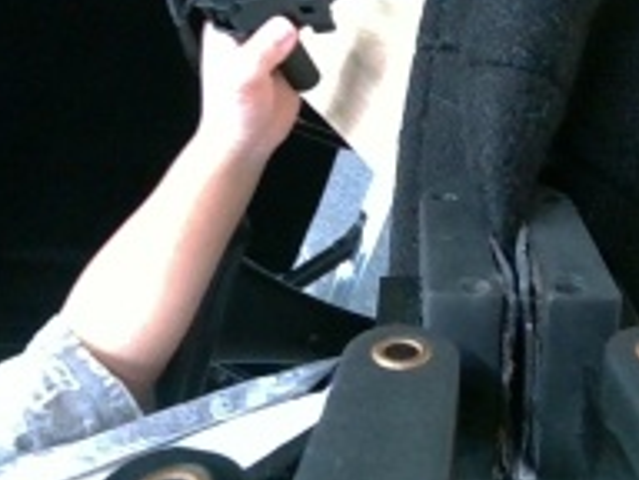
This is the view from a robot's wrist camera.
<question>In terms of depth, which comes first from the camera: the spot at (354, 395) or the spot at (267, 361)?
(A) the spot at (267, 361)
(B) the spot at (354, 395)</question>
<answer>B</answer>
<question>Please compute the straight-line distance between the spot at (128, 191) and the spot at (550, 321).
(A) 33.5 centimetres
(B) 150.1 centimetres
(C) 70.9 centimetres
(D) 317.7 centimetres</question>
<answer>B</answer>
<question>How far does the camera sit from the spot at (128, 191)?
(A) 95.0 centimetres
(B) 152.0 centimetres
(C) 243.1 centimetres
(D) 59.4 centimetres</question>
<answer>B</answer>
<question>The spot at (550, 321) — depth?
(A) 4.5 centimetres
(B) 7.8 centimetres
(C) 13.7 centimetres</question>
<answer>B</answer>
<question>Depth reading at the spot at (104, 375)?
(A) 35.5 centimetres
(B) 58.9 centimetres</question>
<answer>B</answer>
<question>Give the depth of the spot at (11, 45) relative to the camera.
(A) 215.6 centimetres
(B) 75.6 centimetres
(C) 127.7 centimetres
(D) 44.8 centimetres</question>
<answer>C</answer>
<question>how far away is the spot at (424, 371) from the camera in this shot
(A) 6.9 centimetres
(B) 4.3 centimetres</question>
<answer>A</answer>
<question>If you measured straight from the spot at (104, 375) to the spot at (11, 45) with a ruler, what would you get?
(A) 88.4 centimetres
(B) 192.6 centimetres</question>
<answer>A</answer>
